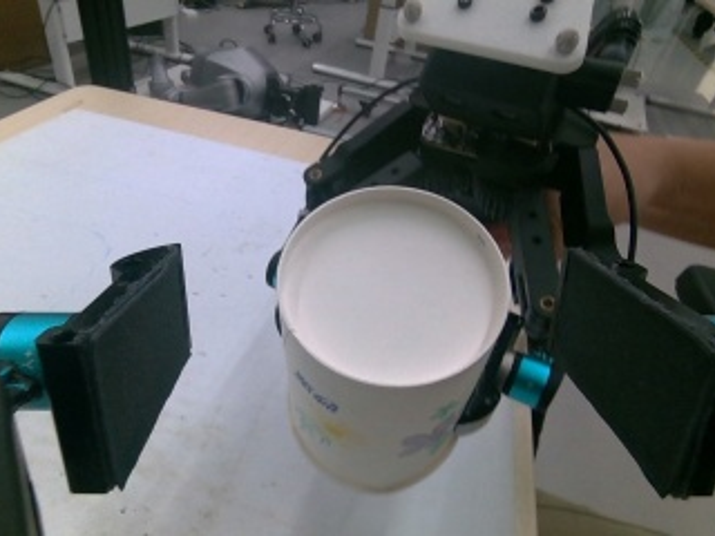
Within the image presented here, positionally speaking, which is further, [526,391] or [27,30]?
[27,30]

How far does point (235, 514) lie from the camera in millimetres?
229

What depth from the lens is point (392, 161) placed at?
20.0 cm

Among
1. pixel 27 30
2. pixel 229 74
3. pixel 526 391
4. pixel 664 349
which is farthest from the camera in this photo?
pixel 27 30

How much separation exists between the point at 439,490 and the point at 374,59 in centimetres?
264.3

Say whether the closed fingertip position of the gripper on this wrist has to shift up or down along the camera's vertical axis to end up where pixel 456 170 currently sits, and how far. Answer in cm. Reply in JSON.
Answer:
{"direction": "up", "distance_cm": 4.5}

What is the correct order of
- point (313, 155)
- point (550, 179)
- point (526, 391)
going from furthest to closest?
1. point (313, 155)
2. point (550, 179)
3. point (526, 391)

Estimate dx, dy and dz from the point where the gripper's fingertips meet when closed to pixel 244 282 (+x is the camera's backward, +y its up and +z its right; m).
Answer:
(-0.242, -0.003, -0.086)

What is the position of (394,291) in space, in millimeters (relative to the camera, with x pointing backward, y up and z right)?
(-115, -6, 8)

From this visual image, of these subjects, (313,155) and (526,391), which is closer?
(526,391)

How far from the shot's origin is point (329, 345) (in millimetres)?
113

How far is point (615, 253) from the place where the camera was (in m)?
0.166

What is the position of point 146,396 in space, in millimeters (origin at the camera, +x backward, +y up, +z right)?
(-81, -22, -36)

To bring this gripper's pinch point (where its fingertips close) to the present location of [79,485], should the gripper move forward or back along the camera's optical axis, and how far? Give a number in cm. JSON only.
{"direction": "back", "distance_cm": 4.4}

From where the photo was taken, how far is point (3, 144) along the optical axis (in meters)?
0.453

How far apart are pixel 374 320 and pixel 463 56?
9.0cm

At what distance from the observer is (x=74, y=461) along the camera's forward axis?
69mm

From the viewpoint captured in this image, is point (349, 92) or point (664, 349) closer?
point (664, 349)

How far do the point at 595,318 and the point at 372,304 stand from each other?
4.8 centimetres

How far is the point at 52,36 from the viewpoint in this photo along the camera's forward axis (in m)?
1.826

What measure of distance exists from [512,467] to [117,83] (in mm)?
1347

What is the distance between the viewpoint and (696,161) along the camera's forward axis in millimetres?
268

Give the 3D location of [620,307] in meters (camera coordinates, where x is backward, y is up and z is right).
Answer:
(-0.086, -0.007, 0.045)

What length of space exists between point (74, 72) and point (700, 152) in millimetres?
2332

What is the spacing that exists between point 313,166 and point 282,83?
1905 mm

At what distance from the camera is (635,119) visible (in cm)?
267.1

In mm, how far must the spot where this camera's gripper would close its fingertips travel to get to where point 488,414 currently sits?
69
